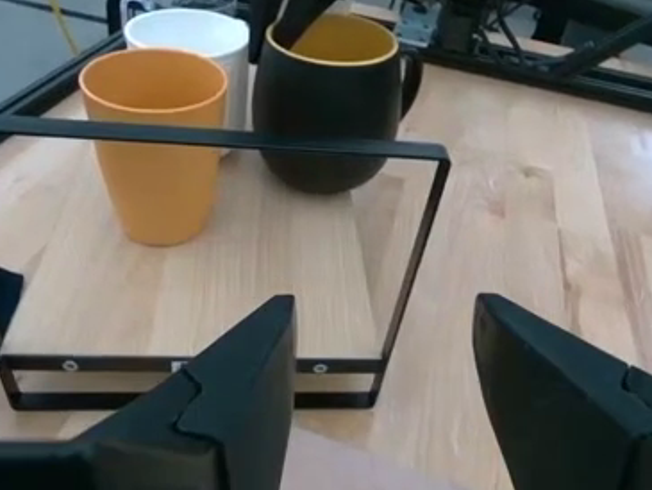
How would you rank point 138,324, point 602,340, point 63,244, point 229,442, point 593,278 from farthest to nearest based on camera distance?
point 593,278, point 602,340, point 63,244, point 138,324, point 229,442

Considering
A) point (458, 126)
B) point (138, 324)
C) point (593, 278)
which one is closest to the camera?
point (138, 324)

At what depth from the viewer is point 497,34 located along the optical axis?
815 millimetres

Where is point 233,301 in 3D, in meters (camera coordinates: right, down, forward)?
(-0.055, 0.033, 0.345)

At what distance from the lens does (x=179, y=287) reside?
348 millimetres

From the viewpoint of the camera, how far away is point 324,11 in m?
0.38

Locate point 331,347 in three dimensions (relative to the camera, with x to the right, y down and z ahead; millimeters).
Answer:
(3, 57, 328)

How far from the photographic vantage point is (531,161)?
59.3cm

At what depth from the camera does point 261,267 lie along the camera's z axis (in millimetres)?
370

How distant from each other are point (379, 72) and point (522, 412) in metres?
0.31

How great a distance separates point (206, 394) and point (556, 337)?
5.1 cm

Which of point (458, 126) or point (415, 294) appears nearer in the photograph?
point (415, 294)

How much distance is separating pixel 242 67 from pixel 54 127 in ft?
0.68

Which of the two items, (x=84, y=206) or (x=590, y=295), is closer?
(x=84, y=206)

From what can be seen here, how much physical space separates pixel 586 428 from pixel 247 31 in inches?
15.40

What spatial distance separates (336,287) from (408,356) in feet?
0.23

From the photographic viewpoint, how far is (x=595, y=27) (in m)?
0.93

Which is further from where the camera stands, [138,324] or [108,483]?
[138,324]

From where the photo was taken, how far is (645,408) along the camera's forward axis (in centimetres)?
6.4

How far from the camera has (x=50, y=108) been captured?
1.844 ft

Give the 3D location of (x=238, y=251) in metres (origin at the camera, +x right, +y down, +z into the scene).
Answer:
(-0.057, 0.004, 0.377)

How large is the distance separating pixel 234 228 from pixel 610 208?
1.205 feet

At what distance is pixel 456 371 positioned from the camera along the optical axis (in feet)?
1.25
